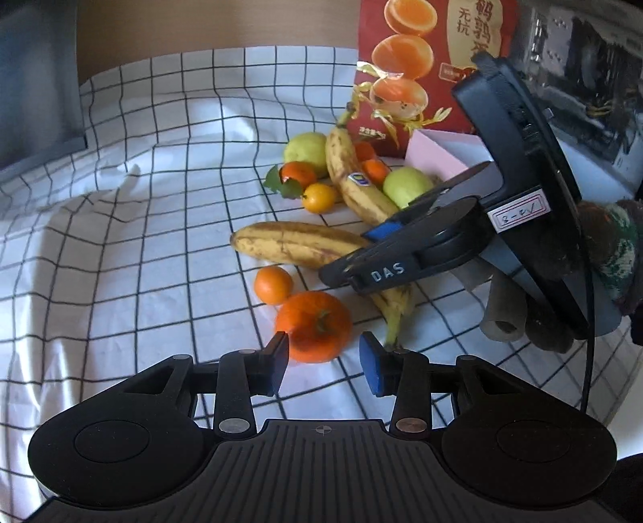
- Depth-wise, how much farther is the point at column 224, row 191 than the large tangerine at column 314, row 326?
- About 16.9 cm.
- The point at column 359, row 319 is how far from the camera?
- About 22.7 cm.
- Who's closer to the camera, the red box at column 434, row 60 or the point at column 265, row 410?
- The point at column 265, row 410.
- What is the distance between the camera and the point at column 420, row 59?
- About 34.0 cm.
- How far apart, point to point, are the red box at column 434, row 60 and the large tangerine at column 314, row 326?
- About 40.7 cm.
